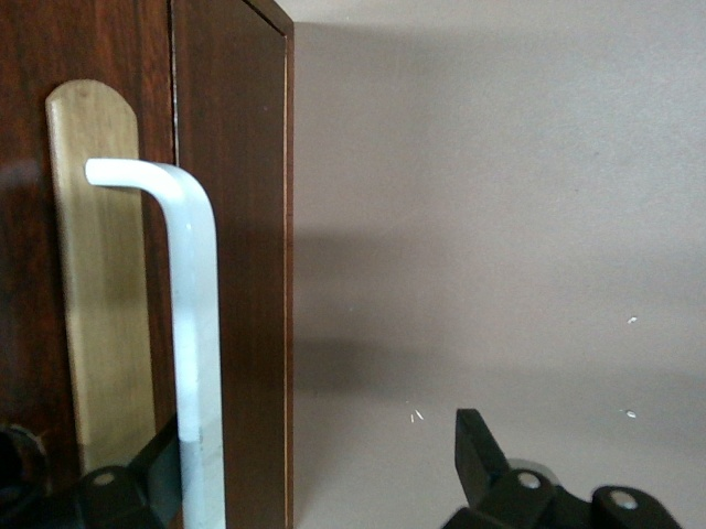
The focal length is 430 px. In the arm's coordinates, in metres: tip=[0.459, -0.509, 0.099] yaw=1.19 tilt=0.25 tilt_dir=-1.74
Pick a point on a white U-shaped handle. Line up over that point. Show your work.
White U-shaped handle: at (193, 332)
Where the gripper would land: (381, 345)
Error right in the image ≈ -0.024 m
Error up in the image ≈ 0.052 m
Image right, in the arm's axes = (cos(yaw), sin(yaw)) = (cos(1.19), sin(1.19)) = (0.372, 0.928)
Image up, in the arm's axes = (-sin(yaw), cos(yaw)) = (-0.928, 0.372)
Move = error right · image right + error up · image up = -0.024 · (0.372, 0.928) + 0.052 · (-0.928, 0.372) = (-0.057, -0.003) m
New position = tip + move = (0.459, -0.509) + (-0.057, -0.003) = (0.402, -0.512) m
Distance to move = √((-0.057)² + (-0.003)²) = 0.057 m
Lined up already (within 0.02 m)? 0.057 ≥ 0.02, so no
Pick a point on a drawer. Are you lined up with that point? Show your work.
Drawer: at (100, 320)
Where the gripper would land: (381, 345)
Error right in the image ≈ -0.053 m
Error up in the image ≈ 0.054 m
Image right, in the arm's axes = (cos(yaw), sin(yaw)) = (cos(1.19), sin(1.19)) = (0.372, 0.928)
Image up, in the arm's axes = (-sin(yaw), cos(yaw)) = (-0.928, 0.372)
Move = error right · image right + error up · image up = -0.053 · (0.372, 0.928) + 0.054 · (-0.928, 0.372) = (-0.070, -0.029) m
New position = tip + move = (0.459, -0.509) + (-0.070, -0.029) = (0.389, -0.538) m
Distance to move = √((-0.070)² + (-0.029)²) = 0.076 m
Lined up (within 0.02 m)? 0.076 ≥ 0.02, so no
